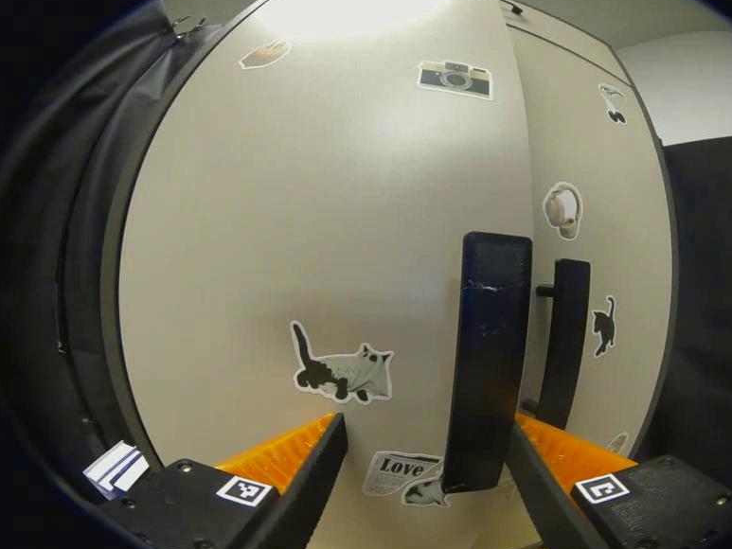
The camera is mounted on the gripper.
3D dist the spot at <198, 278> to the cabinet located at <309, 223> (m) ... 0.069
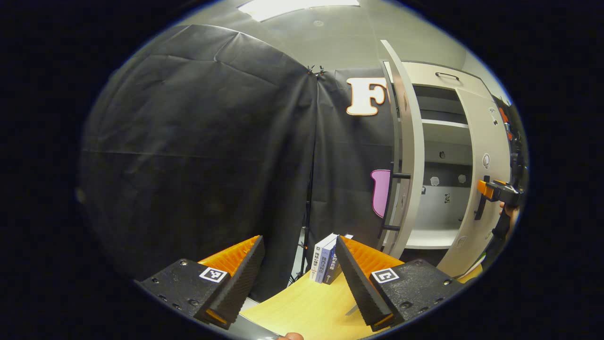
3D dist the spot at <410, 244> to the spot at <404, 221> (m) ... 0.333
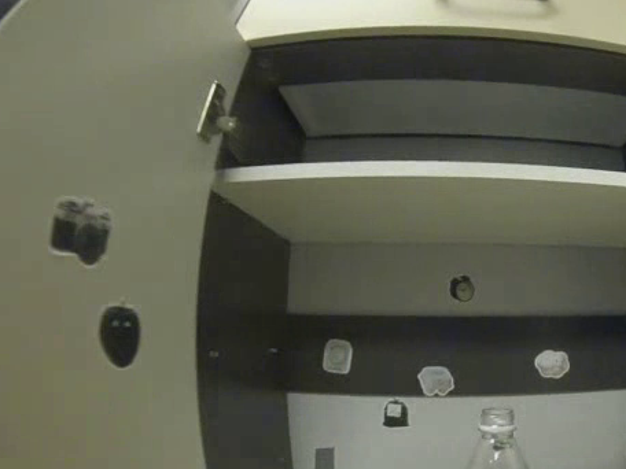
3D dist the spot at <618, 195> to the spot at <268, 235> (m) ... 0.386
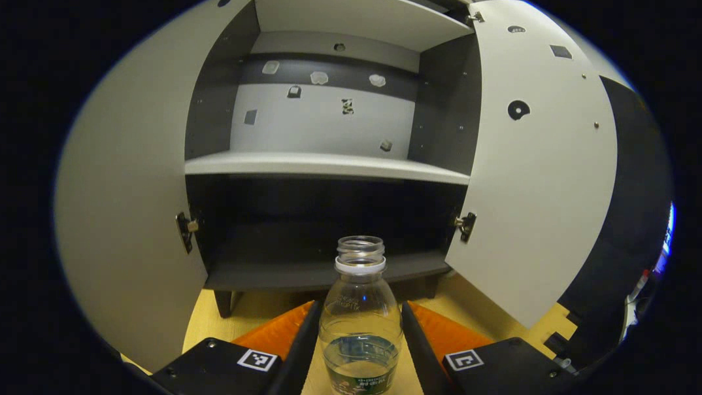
3D dist the cabinet located at <329, 166> to the bottle located at <361, 329> (m) ... 0.203
